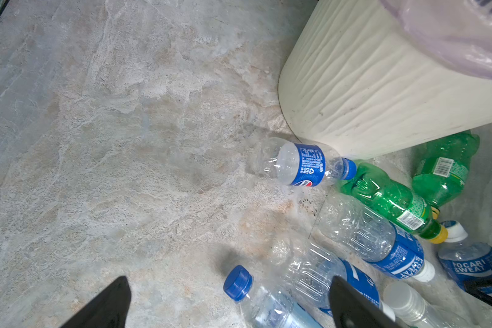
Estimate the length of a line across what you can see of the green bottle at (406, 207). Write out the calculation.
True span: about 15.8 cm
Opposite edges: (355, 176), (446, 231)
Apparent span = sqrt((446 - 355)^2 + (231 - 176)^2) = 106 px
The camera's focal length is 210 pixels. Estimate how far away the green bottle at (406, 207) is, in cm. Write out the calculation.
Distance from the camera = focal length * true span / apparent span = 210 * 15.8 / 106 = 31.3 cm
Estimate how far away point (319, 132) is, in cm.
29.7
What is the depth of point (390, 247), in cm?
26.3
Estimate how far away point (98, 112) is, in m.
0.279
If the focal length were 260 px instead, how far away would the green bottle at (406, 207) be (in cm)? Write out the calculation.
Distance from the camera = focal length * true span / apparent span = 260 * 15.8 / 106 = 38.8 cm
